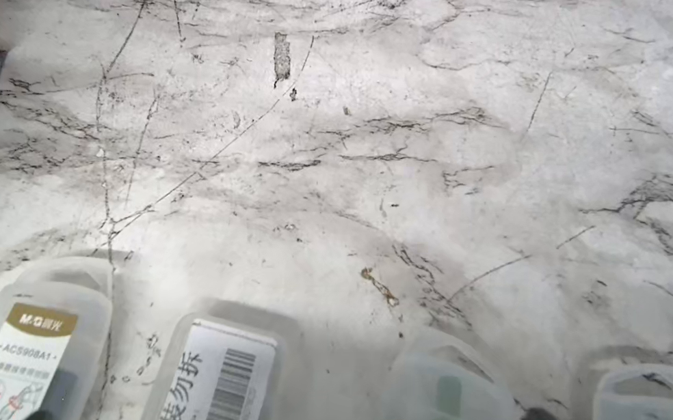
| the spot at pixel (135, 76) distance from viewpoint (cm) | 24 |
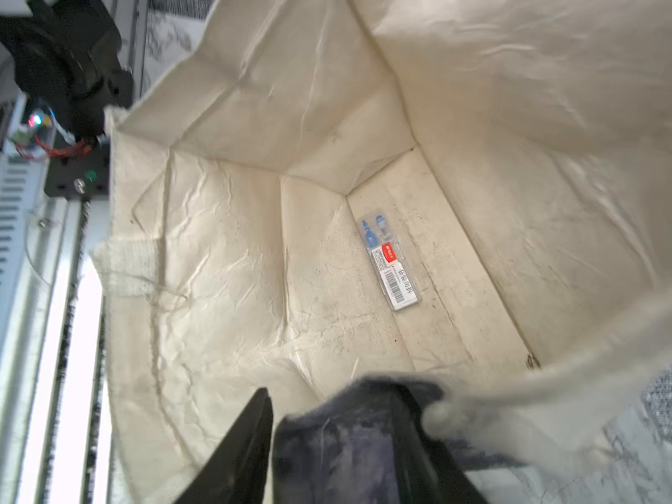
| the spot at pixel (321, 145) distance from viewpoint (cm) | 28 |
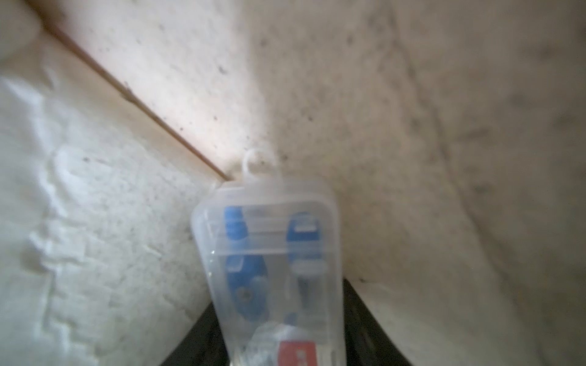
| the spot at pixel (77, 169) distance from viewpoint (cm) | 6 |
